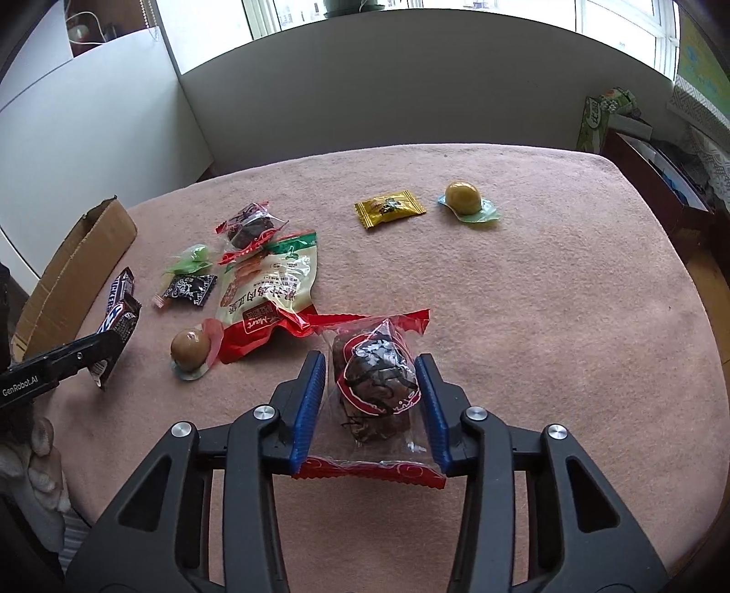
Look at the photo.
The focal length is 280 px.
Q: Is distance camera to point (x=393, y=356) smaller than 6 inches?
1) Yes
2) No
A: 1
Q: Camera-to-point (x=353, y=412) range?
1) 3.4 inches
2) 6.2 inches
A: 1
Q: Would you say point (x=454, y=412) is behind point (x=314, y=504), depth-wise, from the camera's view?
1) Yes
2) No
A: 2
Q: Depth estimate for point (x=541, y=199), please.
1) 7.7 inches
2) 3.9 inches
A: 1
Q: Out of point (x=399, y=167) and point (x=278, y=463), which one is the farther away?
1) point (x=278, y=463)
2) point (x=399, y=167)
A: 2
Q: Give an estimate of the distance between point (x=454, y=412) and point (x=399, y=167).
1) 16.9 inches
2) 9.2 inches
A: 2
